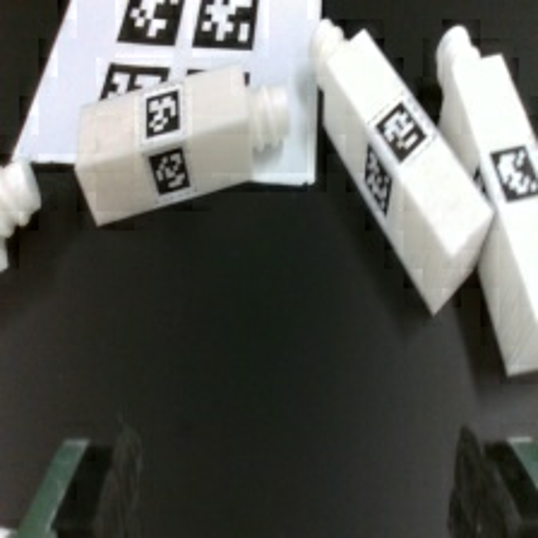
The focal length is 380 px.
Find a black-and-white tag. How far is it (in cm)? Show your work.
Position in the image: (222, 22)
Edges: (198, 25), (255, 25)
Apparent size = 255 - 198 = 57 px
Real size: about 4.5 cm
Depth = focal length * real size / apparent size = 380 * 4.5 / 57 = 30.0 cm
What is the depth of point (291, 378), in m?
0.197
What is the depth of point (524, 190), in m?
0.189
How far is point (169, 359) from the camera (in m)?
0.205
